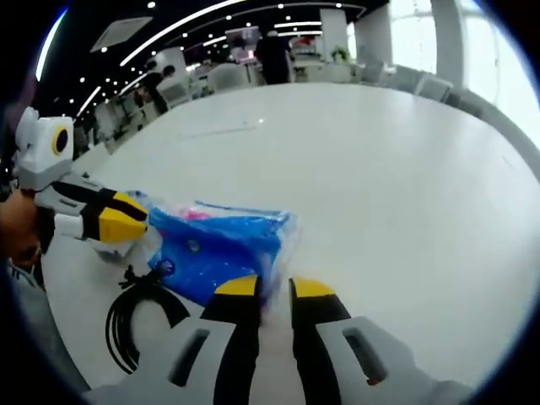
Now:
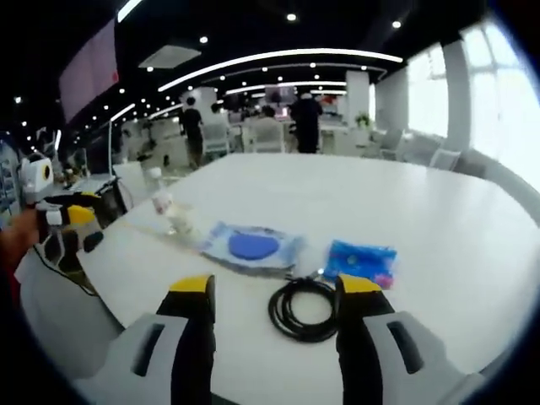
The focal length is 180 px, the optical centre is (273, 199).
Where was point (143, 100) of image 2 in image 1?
[107, 80]
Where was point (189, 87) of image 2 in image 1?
[152, 52]
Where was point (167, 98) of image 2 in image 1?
[132, 69]
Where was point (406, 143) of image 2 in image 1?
[389, 76]
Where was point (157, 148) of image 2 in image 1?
[133, 121]
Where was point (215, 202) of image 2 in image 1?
[124, 168]
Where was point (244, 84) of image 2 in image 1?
[211, 37]
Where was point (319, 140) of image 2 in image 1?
[290, 77]
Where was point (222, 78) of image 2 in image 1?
[184, 35]
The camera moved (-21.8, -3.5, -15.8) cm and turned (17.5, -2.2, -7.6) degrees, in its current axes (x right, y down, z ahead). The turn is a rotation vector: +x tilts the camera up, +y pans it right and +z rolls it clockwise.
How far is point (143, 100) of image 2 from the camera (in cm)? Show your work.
Same point in image 1: (107, 80)
Lens distortion: too large to triangulate
Depth by eye ≈ 373.4 cm
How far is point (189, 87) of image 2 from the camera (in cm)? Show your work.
Same point in image 1: (152, 52)
Lens distortion: too large to triangulate
Depth by eye ≈ 430.1 cm
